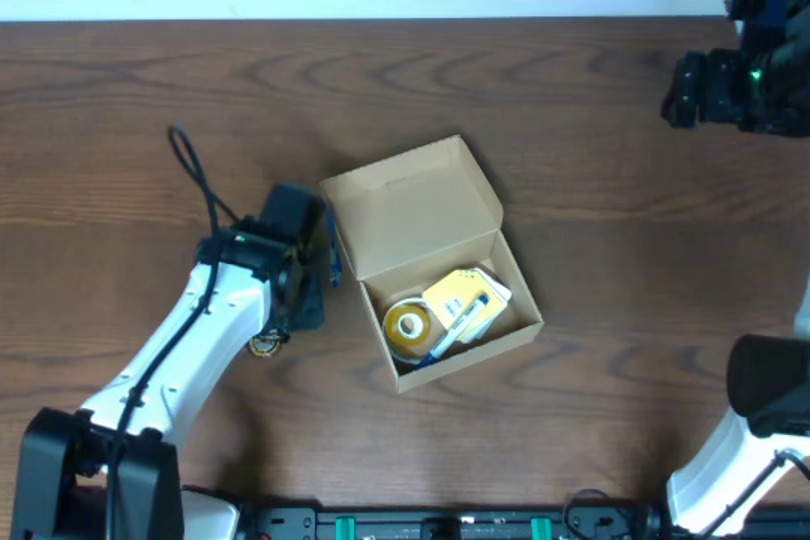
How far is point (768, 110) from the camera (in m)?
0.581
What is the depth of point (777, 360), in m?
0.467
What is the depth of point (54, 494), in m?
0.421
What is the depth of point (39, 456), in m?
0.417
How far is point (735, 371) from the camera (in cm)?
53.1
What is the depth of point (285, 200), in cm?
66.3
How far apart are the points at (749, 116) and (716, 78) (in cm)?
4.4
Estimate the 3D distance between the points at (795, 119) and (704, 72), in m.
0.092
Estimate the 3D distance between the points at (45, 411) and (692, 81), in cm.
58.8
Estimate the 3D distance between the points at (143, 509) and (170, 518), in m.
0.037
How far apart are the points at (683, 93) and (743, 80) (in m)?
0.053
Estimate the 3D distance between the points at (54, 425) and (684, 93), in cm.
57.5
